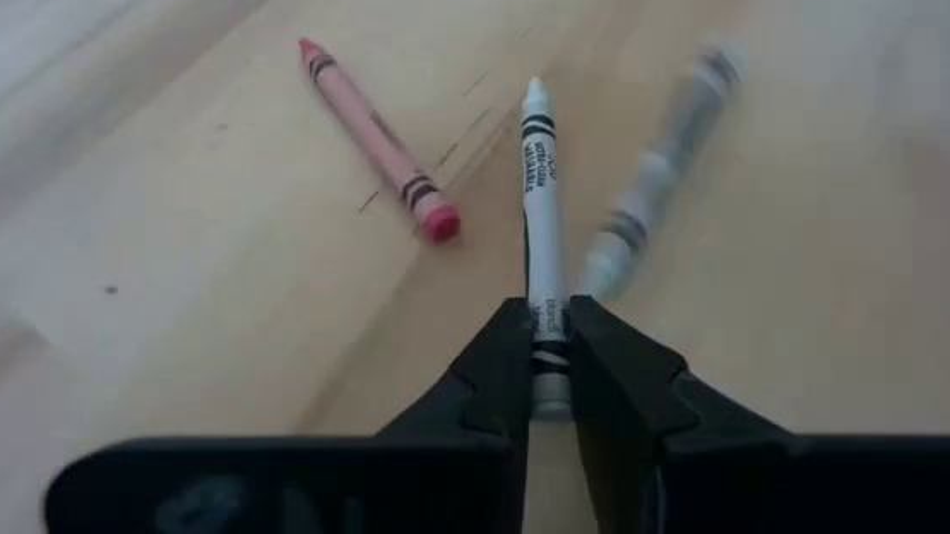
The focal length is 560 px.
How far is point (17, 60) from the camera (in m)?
0.193
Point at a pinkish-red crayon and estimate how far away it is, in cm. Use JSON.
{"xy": [374, 130], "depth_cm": 15.5}
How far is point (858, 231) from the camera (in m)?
0.130
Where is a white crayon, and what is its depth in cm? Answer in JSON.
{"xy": [545, 194], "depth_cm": 12.9}
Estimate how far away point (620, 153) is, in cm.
14.9
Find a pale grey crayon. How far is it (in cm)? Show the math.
Location: (656, 175)
Endpoints: (639, 165), (676, 186)
Span in pixels = √((676 − 639)² + (186 − 165)²) = 43 px
Real span ≈ 1.1 cm
Distance from the camera = focal length × real span ÷ span in pixels = 560 × 1.1 ÷ 43 = 14.3 cm
